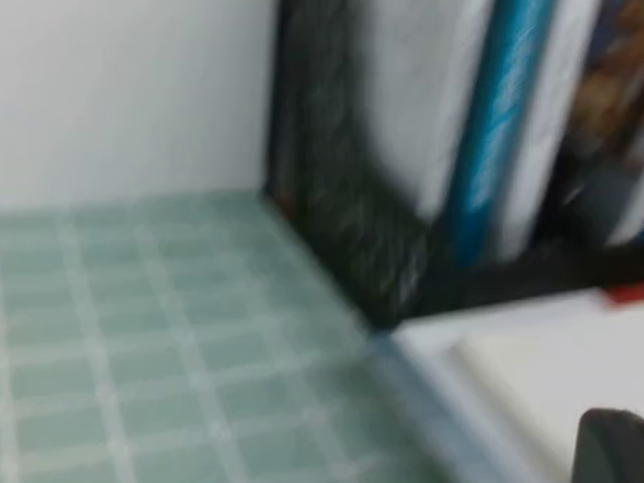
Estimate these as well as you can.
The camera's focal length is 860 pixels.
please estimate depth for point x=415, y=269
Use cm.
44.9 cm
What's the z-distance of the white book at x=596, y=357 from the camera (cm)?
37.8 cm
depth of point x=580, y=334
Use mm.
392 mm
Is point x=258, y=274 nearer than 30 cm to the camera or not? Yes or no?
no
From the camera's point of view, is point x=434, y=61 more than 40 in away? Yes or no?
no
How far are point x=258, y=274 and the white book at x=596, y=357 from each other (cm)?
24.0 cm
